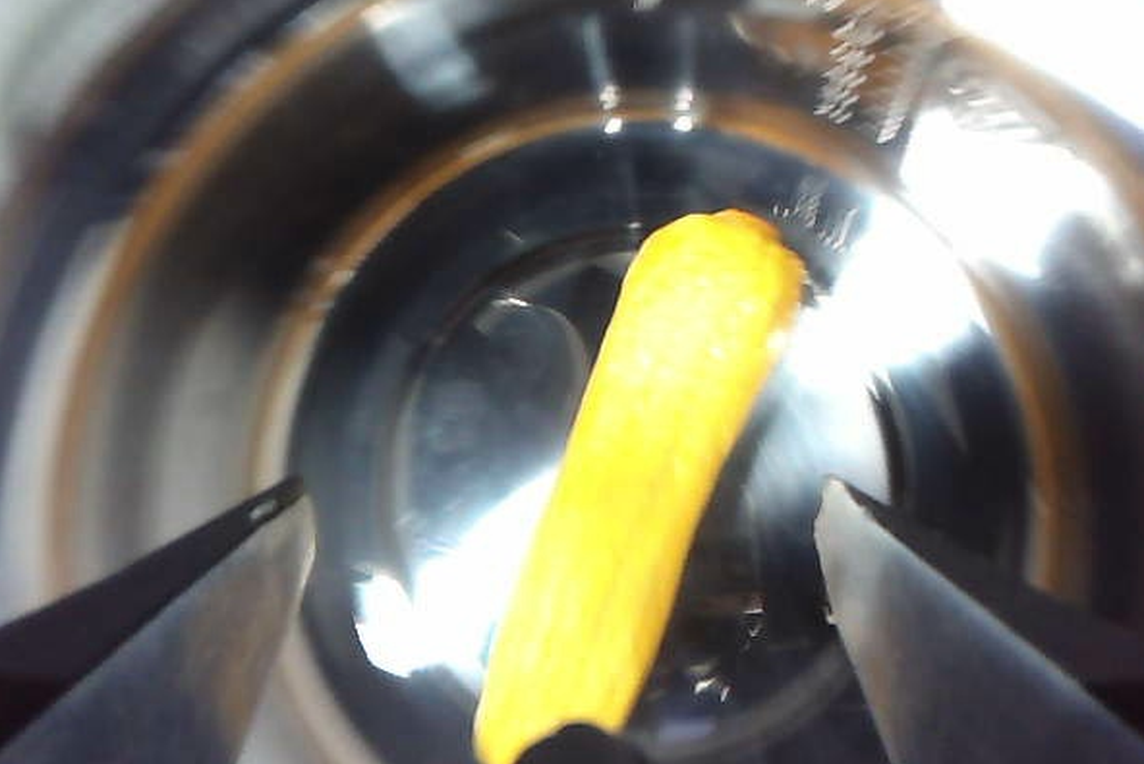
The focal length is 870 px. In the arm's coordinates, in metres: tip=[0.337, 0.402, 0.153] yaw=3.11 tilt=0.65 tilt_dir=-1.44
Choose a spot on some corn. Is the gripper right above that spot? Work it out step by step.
Corn: pixel (646, 478)
Where the gripper would land: (588, 514)
Gap right in the picture ~ 0.012 m
Gap up in the picture ~ 0.007 m
Picture right, in the arm's axes = (cos(yaw), sin(yaw)) = (cos(3.11), sin(3.11)) = (-1.000, 0.032)
Picture up, in the arm's axes = (-sin(yaw), cos(yaw)) = (-0.032, -1.000)
Move = gap right * picture right + gap up * picture up = 0.012 * (-1.000, 0.032) + 0.007 * (-0.032, -1.000) = (-0.012, -0.007) m
Target = tip + move = (0.337, 0.402) + (-0.012, -0.007) = (0.325, 0.395) m
Distance to move = sqrt((-0.012)**2 + (-0.007)**2) = 0.014 m
Lined up (within 0.02 m)? 0.014 < 0.02, so yes
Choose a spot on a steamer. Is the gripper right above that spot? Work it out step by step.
Steamer: pixel (167, 354)
Where the gripper would land: (588, 514)
Gap right in the picture ~ -0.087 m
Gap up in the picture ~ 0.032 m
Picture right, in the arm's axes = (cos(yaw), sin(yaw)) = (cos(3.11), sin(3.11)) = (-1.000, 0.032)
Picture up, in the arm's axes = (-sin(yaw), cos(yaw)) = (-0.032, -1.000)
Move = gap right * picture right + gap up * picture up = -0.087 * (-1.000, 0.032) + 0.032 * (-0.032, -1.000) = (0.086, -0.035) m
Target = tip + move = (0.337, 0.402) + (0.086, -0.035) = (0.423, 0.367) m
Distance to move = sqrt(0.086**2 + (-0.035)**2) = 0.093 m
Lined up (within 0.02 m)? 0.093 >= 0.02, so no
